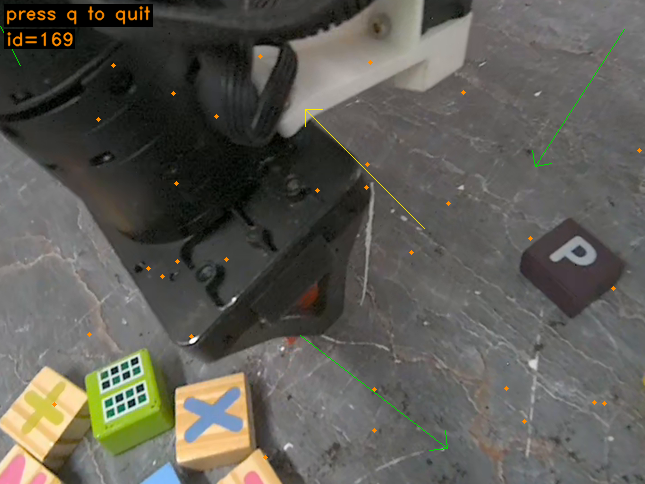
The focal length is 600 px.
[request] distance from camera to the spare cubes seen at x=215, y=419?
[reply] Approximately 245 mm.
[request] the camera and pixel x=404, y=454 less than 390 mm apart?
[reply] Yes.
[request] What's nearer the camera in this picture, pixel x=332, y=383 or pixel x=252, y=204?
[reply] Pixel x=252, y=204.
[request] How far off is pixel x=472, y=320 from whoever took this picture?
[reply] Approximately 269 mm.
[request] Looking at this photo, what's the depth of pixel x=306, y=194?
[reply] Approximately 162 mm.
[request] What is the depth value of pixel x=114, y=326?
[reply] Approximately 293 mm.
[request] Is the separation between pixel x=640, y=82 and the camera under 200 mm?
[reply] No.
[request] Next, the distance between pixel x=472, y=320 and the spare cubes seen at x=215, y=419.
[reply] Approximately 116 mm.
